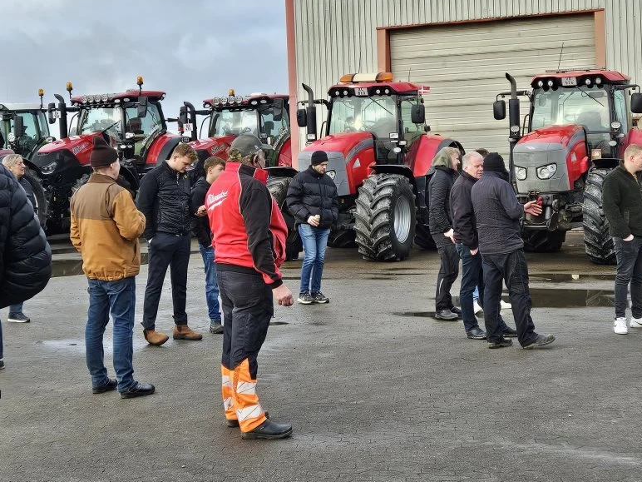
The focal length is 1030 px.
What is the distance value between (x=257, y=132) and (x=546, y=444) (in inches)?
672

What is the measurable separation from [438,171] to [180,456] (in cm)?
542

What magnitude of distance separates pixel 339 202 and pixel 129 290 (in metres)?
8.89

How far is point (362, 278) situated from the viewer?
45.9ft

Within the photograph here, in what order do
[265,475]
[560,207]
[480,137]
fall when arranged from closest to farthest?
[265,475] → [560,207] → [480,137]

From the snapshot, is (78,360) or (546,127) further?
(546,127)

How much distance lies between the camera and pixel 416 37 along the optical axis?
2413 centimetres

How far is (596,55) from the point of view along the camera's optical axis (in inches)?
875

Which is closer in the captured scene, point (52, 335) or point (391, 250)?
point (52, 335)

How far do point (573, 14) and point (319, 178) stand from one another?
12704mm

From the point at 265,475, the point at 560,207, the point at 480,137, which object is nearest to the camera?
the point at 265,475

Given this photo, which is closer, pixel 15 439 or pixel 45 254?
pixel 45 254

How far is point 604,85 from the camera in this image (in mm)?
15229

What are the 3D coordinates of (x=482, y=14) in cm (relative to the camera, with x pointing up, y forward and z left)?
(515, 2324, -369)

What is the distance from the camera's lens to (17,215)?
3.35 meters

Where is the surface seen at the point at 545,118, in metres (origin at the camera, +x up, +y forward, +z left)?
(1.88, 15.65, -3.44)

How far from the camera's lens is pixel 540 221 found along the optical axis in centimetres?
1485

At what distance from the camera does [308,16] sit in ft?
81.5

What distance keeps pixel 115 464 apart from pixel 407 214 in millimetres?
10727

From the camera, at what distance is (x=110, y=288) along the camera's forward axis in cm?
747

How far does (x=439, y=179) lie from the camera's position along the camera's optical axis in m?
10.4

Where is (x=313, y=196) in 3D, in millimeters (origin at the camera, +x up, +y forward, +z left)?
(515, 11762, 80)

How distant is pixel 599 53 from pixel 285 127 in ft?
23.0
